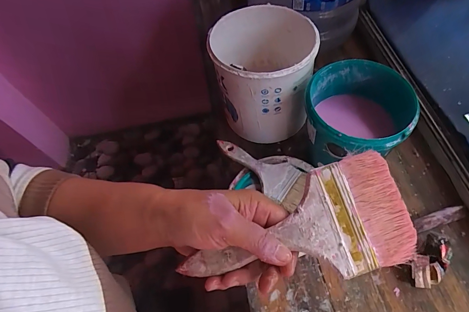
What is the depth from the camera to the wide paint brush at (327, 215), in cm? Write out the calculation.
Opposite edges: (177, 269), (405, 204)
Physical size across the line of sight ≈ 21.0 cm
Size in the image = sqrt((405 - 177)^2 + (269 - 204)^2) = 237 px
Focal length ≈ 290 px
Distance = focal length * physical size / size in the image = 290 * 21.0 / 237 = 25.7 cm
